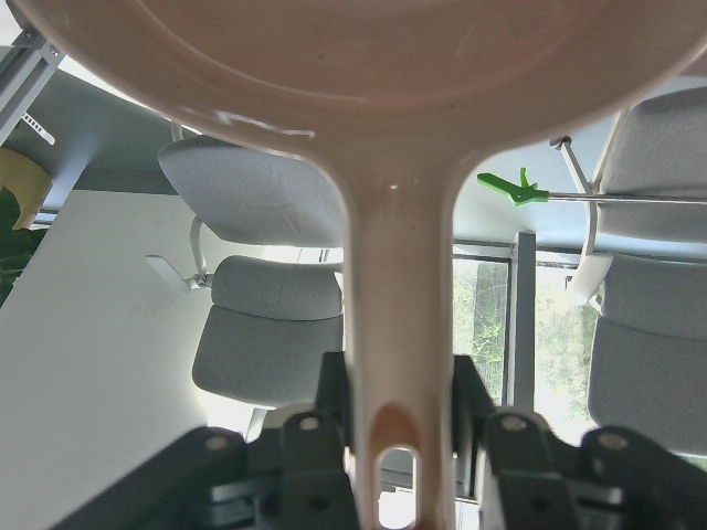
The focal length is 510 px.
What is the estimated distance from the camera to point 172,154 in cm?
125.9

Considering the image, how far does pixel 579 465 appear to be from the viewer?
104mm

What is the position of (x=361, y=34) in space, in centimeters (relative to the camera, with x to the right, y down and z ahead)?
(0.1, -7.0, 15.6)

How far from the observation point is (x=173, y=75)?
5.50 inches

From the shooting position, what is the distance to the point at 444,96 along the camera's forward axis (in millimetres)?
153

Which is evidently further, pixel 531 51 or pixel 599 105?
pixel 531 51

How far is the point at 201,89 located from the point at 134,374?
1737mm

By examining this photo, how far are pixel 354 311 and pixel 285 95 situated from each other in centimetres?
7.0

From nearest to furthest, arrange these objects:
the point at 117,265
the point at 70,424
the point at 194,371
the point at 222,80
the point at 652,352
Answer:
the point at 222,80, the point at 652,352, the point at 194,371, the point at 70,424, the point at 117,265

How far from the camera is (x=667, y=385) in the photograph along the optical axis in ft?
3.666

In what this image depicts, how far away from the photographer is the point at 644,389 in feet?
3.696

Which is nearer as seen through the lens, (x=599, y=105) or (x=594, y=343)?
(x=599, y=105)

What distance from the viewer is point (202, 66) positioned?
5.95 inches

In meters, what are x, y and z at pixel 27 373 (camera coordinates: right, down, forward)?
(-1.132, 0.377, 1.739)

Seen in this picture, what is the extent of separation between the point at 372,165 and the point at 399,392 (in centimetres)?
6.0

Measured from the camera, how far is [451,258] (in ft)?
0.441

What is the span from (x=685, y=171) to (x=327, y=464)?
1.129 meters

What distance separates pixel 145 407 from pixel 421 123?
5.631 ft

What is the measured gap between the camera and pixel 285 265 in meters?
1.525

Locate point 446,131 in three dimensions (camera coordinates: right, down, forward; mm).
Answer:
(24, -35, 137)

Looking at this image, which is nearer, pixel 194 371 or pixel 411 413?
pixel 411 413

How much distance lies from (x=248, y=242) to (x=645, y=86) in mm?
1493

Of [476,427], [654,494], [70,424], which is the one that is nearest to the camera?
[654,494]
